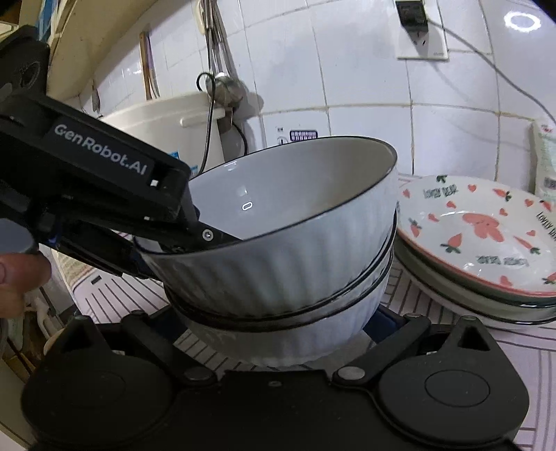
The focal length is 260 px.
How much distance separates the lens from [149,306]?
0.219m

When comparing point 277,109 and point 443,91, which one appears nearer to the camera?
point 443,91

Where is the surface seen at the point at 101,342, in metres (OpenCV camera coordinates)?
(-0.053, 0.031, 0.063)

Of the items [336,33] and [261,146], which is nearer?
[336,33]

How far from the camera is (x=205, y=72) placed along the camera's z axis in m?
0.431

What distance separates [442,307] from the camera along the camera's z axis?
155 millimetres

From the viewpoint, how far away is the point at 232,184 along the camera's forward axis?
0.523 ft

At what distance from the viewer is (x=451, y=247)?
174 millimetres

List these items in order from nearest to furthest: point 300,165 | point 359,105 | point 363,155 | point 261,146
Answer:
point 363,155 → point 300,165 → point 359,105 → point 261,146

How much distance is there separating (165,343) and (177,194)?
0.151 ft

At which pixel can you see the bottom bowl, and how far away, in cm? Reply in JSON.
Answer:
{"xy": [278, 343], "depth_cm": 8.3}

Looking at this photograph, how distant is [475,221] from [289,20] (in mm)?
446

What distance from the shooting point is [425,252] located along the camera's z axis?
0.136m

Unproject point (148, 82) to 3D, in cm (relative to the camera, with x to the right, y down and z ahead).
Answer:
(-37.3, -47.3, 60.1)

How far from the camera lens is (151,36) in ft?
1.744

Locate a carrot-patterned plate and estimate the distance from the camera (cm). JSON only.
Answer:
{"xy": [475, 229], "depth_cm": 18.5}

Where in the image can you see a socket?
(421, 35)

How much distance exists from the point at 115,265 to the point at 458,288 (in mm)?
197

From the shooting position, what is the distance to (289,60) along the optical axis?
39.7 cm

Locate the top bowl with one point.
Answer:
[288, 243]

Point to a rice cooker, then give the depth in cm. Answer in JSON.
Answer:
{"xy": [166, 128], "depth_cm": 37.7}

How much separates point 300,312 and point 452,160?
40.2 cm
